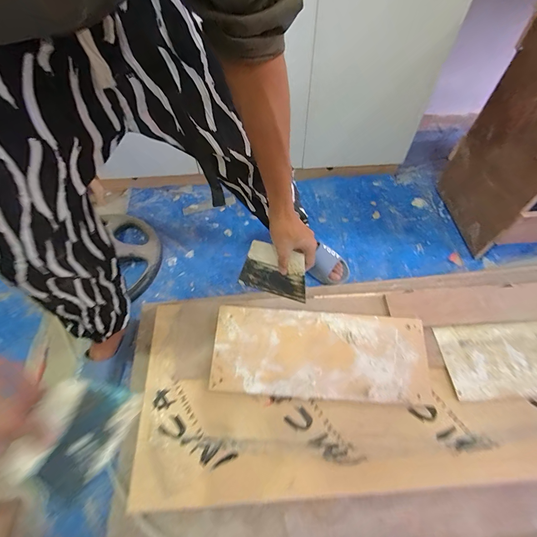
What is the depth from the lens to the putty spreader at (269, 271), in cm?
58.3
